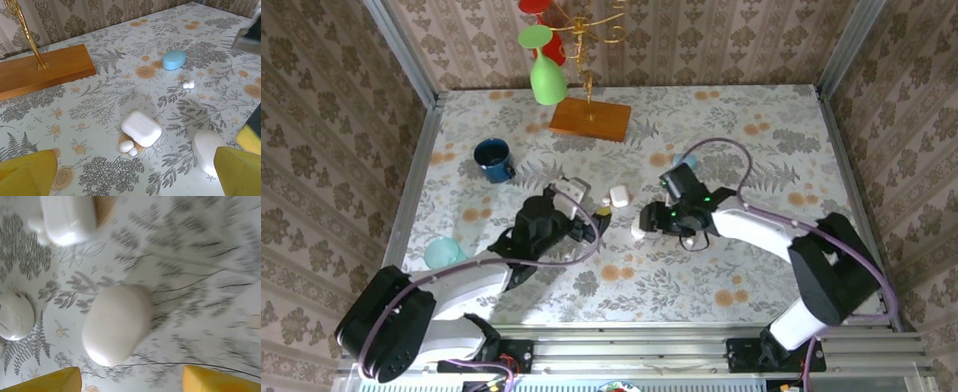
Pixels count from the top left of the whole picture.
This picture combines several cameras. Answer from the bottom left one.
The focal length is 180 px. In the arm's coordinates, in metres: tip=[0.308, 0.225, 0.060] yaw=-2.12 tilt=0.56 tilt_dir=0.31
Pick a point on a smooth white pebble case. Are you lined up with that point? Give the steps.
Smooth white pebble case: pixel (115, 324)
Going straight down, the gripper lands at: (157, 349)
Error right in the picture ≈ -0.019 m
Error up in the picture ≈ 0.022 m
Picture right, in the arm's axes = (cos(yaw), sin(yaw)) = (cos(-2.12), sin(-2.12)) = (-0.522, -0.853)
Picture up, in the arm's axes = (-sin(yaw), cos(yaw)) = (0.853, -0.522)
Move = error right × picture right + error up × picture up = -0.019 × (-0.522, -0.853) + 0.022 × (0.853, -0.522) = (0.029, 0.005) m
New position = tip + move = (0.308, 0.225) + (0.029, 0.005) = (0.337, 0.230) m
Length of the move = √(0.029² + 0.005²) = 0.029 m
Lined up (within 0.02 m)? 0.029 ≥ 0.02, so no
